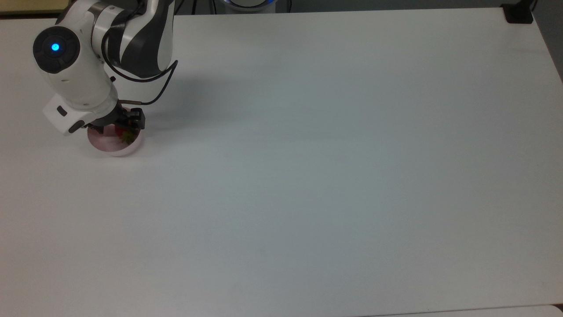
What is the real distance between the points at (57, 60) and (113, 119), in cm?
21.5
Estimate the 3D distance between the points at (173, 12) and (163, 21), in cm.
4.6
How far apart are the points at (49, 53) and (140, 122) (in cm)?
27.3
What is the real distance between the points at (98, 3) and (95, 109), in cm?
17.9
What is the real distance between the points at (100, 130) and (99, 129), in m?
0.005
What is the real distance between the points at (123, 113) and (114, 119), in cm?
3.2
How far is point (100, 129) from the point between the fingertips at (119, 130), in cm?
3.9
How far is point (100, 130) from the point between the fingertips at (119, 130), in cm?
4.2
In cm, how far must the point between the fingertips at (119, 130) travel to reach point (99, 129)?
4.4
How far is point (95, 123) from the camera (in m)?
0.77
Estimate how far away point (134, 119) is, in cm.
82.0
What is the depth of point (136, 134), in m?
0.91
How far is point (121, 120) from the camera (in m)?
0.83
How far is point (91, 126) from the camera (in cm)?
85.1
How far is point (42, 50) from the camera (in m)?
0.57
